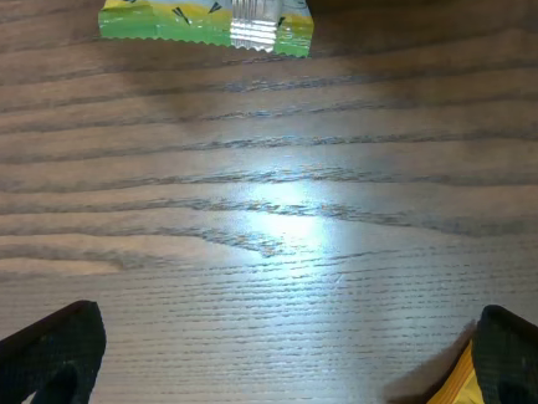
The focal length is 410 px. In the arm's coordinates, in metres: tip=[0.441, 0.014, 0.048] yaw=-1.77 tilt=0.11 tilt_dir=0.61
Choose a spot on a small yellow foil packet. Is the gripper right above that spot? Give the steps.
Small yellow foil packet: at (220, 0)
Going straight down, the gripper lands at: (294, 215)
Error right in the image ≈ -0.020 m
Error up in the image ≈ 0.072 m
Image right, in the arm's axes = (cos(yaw), sin(yaw)) = (cos(-1.77), sin(-1.77)) = (-0.198, -0.980)
Image up, in the arm's axes = (-sin(yaw), cos(yaw)) = (0.980, -0.198)
Move = error right × image right + error up × image up = -0.020 × (-0.198, -0.980) + 0.072 × (0.980, -0.198) = (0.075, 0.005) m
New position = tip + move = (0.441, 0.014) + (0.075, 0.005) = (0.516, 0.019) m
Distance to move = √(0.075² + 0.005²) = 0.075 m
Lined up (within 0.02 m)? 0.075 ≥ 0.02, so no
